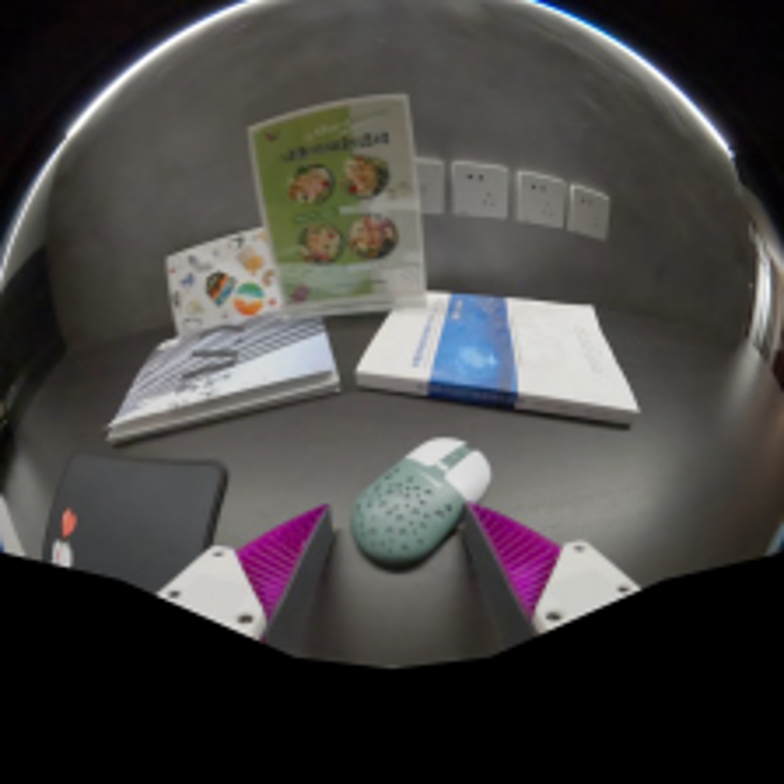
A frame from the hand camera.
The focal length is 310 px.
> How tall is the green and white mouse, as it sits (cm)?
3.5 cm
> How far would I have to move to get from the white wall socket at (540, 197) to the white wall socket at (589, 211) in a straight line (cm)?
10.1 cm
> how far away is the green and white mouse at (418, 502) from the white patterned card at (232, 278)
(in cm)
45.0 cm
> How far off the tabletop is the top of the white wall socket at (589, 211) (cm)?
22.9 cm
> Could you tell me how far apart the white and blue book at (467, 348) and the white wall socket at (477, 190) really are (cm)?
26.5 cm
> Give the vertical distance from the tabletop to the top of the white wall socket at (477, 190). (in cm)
22.4 cm
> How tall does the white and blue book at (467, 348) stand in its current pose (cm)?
3.4 cm
